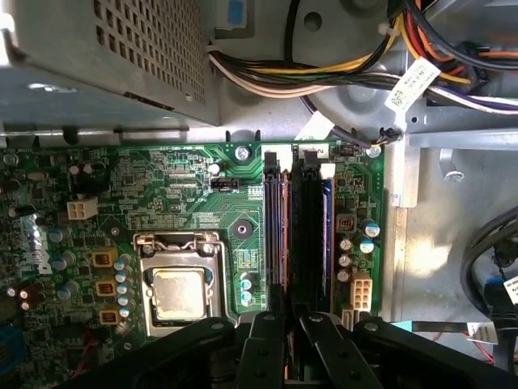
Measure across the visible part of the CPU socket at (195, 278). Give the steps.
Real size ≈ 4.9 cm
Opposite edges: (142, 286), (224, 274)
Apparent size = √((224 - 142)² + (286 - 274)²) = 83 px
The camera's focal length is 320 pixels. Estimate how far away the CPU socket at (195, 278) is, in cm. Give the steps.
Distance = focal length · real size / apparent size = 320 · 4.9 / 83 = 18.9 cm
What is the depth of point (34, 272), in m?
0.194
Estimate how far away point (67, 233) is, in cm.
18.6
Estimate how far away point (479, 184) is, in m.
0.195
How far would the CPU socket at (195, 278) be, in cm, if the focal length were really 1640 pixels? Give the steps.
Distance = focal length · real size / apparent size = 1640 · 4.9 / 83 = 96.8 cm
